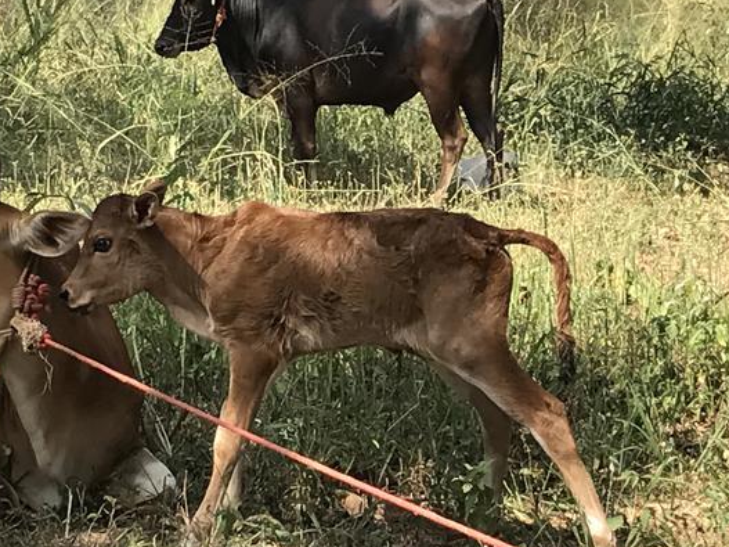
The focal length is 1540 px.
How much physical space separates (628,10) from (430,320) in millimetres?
11788

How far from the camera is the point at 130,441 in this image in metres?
4.45

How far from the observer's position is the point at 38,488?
4.32 m

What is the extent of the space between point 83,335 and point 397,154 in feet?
18.7

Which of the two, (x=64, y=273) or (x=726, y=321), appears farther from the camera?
(x=726, y=321)

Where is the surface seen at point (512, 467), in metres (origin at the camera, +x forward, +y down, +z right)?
(4.66, 0.58, 0.45)

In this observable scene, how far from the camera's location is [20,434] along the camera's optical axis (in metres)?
4.34

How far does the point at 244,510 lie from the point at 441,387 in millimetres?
1000

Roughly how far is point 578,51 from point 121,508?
28.1ft

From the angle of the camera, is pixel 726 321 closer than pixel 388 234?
No

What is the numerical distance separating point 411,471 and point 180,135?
442 cm

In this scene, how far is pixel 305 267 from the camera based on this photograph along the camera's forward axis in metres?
4.03

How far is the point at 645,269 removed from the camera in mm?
6483

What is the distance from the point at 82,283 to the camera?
402cm

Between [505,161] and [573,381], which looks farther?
[505,161]

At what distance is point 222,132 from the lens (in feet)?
30.0

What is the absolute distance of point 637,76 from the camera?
10588 mm

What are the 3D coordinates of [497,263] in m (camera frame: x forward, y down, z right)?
(3.99, -0.03, 0.34)

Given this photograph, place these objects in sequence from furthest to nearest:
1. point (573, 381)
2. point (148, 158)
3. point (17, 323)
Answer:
point (148, 158) > point (573, 381) > point (17, 323)

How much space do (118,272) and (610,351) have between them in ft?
6.65

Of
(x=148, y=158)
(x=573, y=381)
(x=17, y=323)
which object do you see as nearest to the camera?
(x=17, y=323)

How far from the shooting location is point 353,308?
13.1 ft

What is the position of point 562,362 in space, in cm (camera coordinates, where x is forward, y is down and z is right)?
(424, 24, 54)
